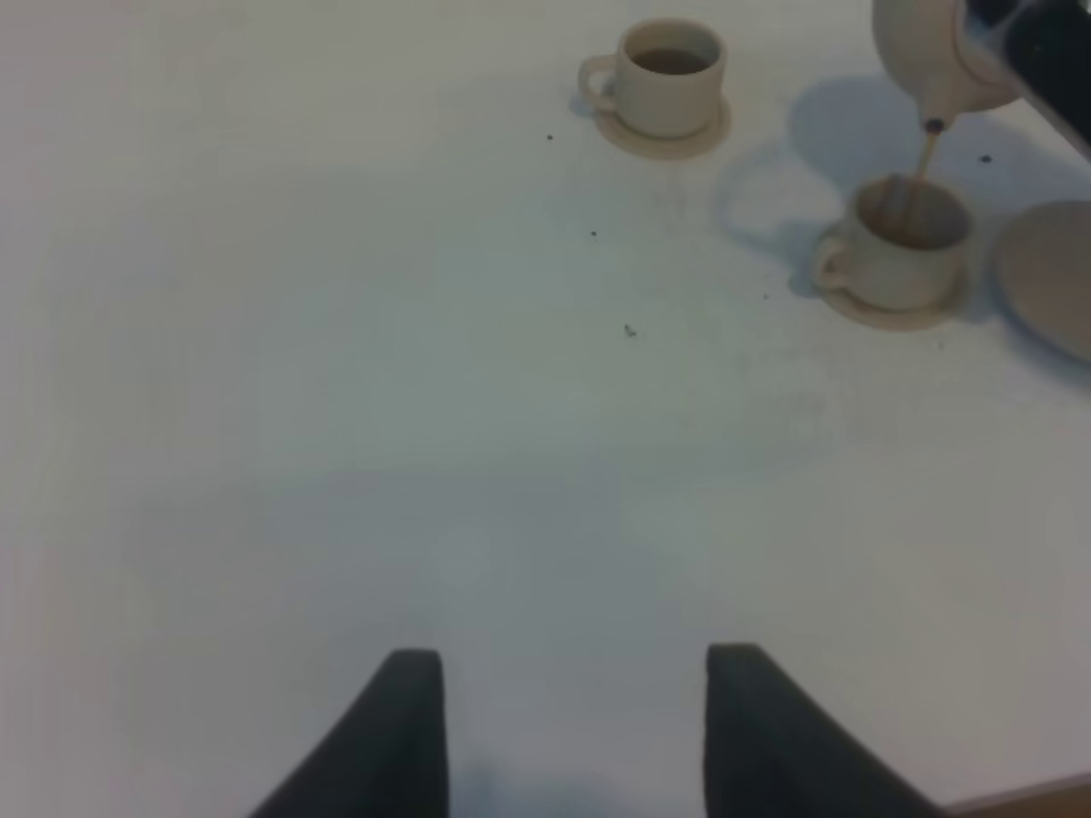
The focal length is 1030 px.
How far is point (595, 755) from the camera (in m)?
0.34
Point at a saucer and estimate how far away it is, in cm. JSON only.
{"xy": [699, 144], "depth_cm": 55.8}
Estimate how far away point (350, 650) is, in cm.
36.4
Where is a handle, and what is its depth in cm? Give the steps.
Location: (831, 246)
Edges: (830, 234), (830, 290)
Size in the image = 290 − 234 = 56 px
Actual size ≈ 2.5 cm
Distance from the camera = focal length × actual size / size in the image = 1030 × 2.5 / 56 = 46.0 cm
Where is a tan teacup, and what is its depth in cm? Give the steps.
Location: (895, 251)
Edges: (831, 231), (966, 259)
Size in the image = √((966 − 831)² + (259 − 231)²) = 138 px
Actual size ≈ 5.8 cm
Distance from the camera = focal length × actual size / size in the image = 1030 × 5.8 / 138 = 43.3 cm
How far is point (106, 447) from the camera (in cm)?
42.1
